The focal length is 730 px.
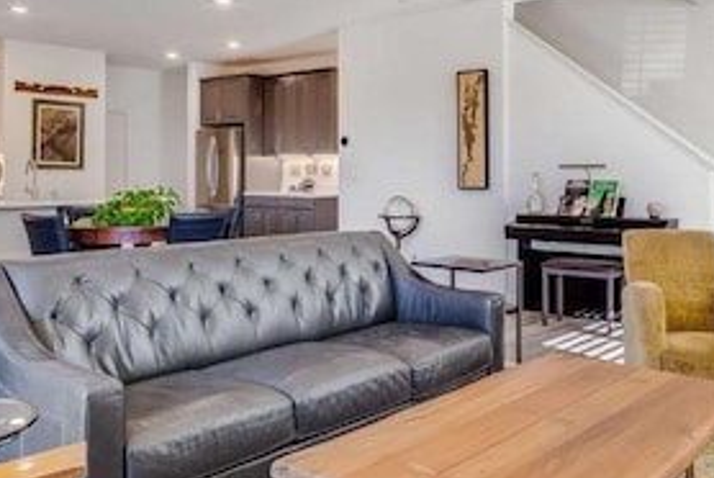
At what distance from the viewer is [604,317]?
5614mm

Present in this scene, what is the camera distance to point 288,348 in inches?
128

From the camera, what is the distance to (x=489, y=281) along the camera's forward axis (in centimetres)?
648

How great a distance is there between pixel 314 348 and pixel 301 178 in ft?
21.9

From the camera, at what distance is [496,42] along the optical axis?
620 centimetres

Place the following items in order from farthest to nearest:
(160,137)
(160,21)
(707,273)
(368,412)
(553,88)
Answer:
(160,137) > (160,21) > (553,88) > (707,273) > (368,412)

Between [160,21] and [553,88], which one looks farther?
[160,21]

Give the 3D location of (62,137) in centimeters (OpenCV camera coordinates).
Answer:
(-329, -121, 905)

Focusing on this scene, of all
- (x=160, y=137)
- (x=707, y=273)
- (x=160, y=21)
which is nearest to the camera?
(x=707, y=273)

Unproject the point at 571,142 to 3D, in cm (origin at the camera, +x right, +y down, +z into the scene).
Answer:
(185, -83, 605)

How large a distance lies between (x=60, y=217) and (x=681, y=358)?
4.37m

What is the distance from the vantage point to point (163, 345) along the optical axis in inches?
117

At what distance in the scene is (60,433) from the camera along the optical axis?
2.25 meters

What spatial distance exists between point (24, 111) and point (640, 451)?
835 cm

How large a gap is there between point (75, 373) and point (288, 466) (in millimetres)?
756

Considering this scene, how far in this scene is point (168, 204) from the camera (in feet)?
16.1

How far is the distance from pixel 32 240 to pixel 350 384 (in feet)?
12.6

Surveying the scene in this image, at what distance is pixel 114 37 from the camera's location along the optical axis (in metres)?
8.32

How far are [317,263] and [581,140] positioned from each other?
3291 mm

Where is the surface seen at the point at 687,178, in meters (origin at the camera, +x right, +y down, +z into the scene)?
(2.61, -0.47, 5.43)

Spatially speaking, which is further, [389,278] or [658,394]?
[389,278]

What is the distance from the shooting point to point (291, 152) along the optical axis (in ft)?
31.2
